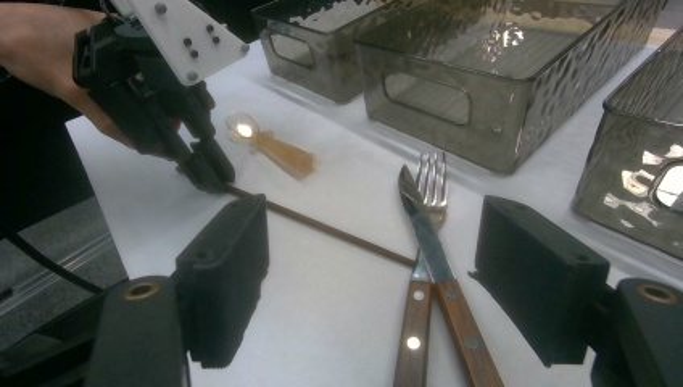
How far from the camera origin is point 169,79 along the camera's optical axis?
0.735 feet

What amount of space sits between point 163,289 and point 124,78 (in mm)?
210

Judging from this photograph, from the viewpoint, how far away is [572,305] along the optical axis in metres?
0.070

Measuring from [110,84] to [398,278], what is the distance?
215 millimetres

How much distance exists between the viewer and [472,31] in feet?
1.323

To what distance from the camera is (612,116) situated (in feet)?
0.562

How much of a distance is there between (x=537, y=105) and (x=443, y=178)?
7.7cm

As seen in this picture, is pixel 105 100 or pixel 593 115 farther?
pixel 593 115

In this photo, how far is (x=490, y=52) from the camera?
1.292 ft

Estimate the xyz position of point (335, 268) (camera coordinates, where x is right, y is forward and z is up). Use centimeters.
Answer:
(-0.3, 22.4, -4.8)

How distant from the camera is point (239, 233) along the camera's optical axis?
0.261 ft

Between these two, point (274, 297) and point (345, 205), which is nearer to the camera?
point (274, 297)

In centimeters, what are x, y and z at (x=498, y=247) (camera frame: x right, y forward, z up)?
(4.1, 9.2, -1.4)

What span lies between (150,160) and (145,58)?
0.579 ft

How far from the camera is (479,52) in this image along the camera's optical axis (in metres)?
0.398

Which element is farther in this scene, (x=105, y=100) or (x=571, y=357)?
(x=105, y=100)

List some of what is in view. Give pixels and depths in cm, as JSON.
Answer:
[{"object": "fork", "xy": [430, 189], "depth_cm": 26.0}]

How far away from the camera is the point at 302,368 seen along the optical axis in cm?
18.3
